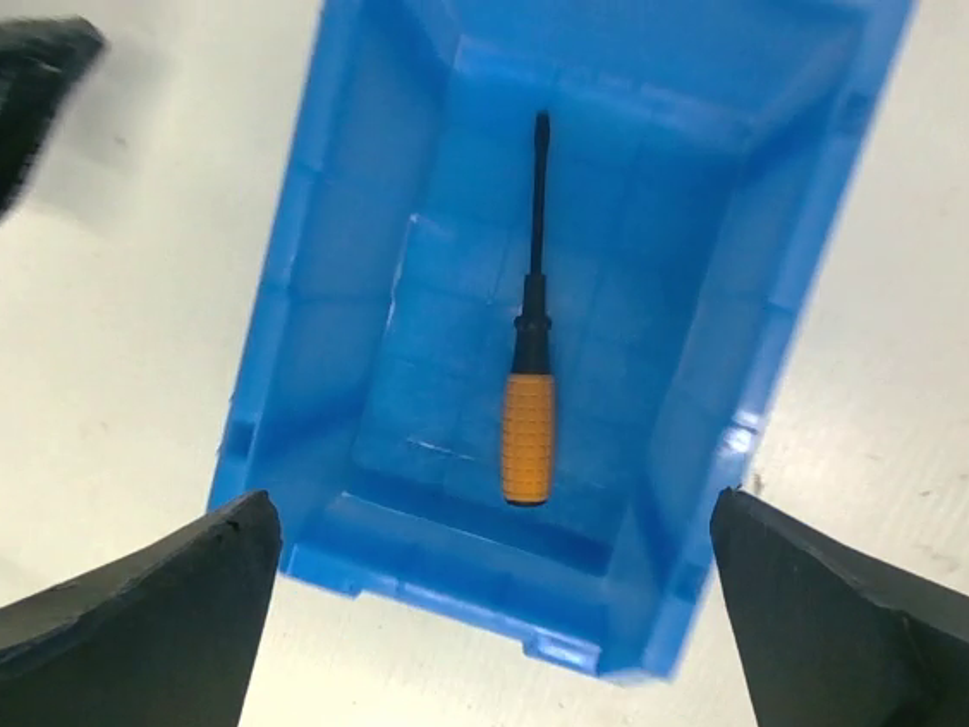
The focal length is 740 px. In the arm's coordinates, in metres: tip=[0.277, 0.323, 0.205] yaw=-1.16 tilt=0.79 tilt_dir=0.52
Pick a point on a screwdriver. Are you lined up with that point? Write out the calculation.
Screwdriver: pixel (526, 451)
Spot straight below the gripper: (543, 424)
Offset right in the picture ~ -0.007 m
Offset up in the picture ~ -0.011 m
Picture right, in the arm's axes = (cos(yaw), sin(yaw)) = (cos(-1.16), sin(-1.16)) = (0.399, -0.917)
Picture up, in the arm's axes = (-sin(yaw), cos(yaw)) = (0.917, 0.399)
Move = offset right * picture right + offset up * picture up = -0.007 * (0.399, -0.917) + (-0.011) * (0.917, 0.399) = (-0.013, 0.002) m
New position = tip + move = (0.277, 0.323) + (-0.013, 0.002) = (0.264, 0.325) m
Distance to move = sqrt((-0.013)**2 + 0.002**2) = 0.013 m
Lined up (within 0.02 m)? 0.013 < 0.02, so yes
